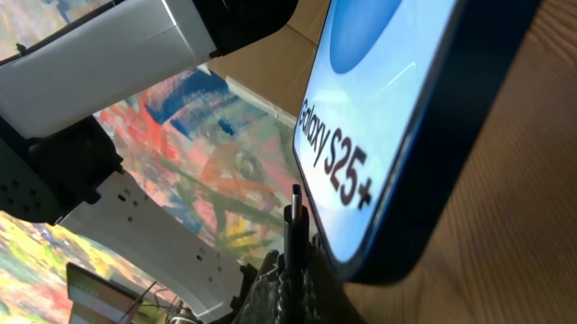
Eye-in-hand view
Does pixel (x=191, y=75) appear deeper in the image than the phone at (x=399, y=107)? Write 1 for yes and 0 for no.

1

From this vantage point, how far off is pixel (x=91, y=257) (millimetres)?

The depth is 1543 mm.

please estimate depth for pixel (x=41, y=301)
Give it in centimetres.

That's 205.3 cm.

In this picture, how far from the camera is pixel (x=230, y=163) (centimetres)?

100.4 cm or so.

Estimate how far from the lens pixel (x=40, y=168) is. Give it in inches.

It's 9.4 in away.

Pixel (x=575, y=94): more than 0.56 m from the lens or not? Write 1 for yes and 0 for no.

0

